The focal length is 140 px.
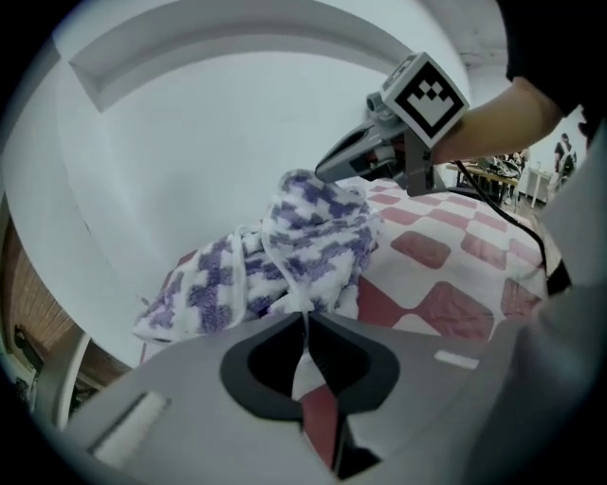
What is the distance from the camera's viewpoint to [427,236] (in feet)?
0.642

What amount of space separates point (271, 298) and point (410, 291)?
0.153m

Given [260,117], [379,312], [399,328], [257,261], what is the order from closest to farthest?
[399,328] → [379,312] → [257,261] → [260,117]

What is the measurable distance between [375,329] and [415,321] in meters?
0.079

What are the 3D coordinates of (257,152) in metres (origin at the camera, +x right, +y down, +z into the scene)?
(-0.144, -0.282, 0.400)

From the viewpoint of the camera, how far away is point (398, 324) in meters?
0.111

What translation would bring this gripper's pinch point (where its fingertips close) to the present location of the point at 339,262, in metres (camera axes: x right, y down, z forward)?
(0.029, -0.032, 0.032)

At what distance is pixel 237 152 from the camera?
1.224 feet

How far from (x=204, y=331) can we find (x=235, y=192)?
0.410 meters

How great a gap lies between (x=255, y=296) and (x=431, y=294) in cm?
19.1

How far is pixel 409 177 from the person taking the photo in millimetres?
140

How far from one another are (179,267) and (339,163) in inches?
16.86

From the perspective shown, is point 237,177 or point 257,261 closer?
point 257,261

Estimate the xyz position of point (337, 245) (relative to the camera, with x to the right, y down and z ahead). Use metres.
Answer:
(0.038, 0.005, 0.157)

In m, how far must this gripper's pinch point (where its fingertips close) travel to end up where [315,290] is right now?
0.020

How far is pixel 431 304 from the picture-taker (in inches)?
4.46

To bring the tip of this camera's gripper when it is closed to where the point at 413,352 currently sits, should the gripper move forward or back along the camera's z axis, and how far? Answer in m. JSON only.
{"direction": "back", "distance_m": 0.064}

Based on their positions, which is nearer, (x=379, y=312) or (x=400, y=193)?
(x=379, y=312)

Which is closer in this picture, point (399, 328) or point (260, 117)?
point (399, 328)

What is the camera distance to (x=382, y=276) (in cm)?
16.3

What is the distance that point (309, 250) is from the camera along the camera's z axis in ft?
0.524

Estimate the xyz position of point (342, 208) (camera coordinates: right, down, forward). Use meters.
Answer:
(0.057, -0.047, 0.197)

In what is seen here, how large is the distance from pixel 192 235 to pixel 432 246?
0.600 metres

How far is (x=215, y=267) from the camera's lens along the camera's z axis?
14.8 cm

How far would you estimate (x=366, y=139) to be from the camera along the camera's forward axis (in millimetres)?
130

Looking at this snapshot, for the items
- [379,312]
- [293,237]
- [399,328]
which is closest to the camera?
[399,328]

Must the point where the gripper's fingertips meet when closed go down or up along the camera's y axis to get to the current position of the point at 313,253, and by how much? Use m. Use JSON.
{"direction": "up", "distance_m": 0.041}
